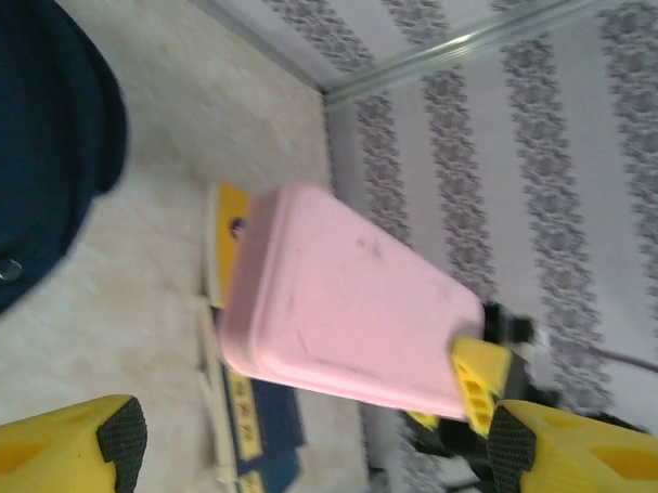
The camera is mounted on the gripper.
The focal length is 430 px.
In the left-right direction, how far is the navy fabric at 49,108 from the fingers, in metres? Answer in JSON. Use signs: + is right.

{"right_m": -0.167}

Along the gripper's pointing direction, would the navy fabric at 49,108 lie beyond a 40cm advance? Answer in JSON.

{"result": false}

